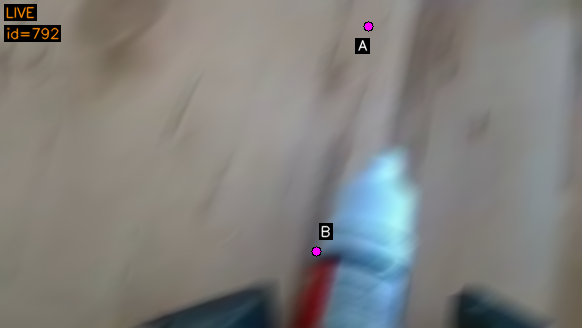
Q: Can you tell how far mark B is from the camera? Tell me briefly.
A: The depth is 0.106 meters.
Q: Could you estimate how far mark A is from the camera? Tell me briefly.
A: It's about 0.126 meters away.
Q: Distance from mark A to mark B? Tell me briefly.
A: About 0.053 meters, straight-line.
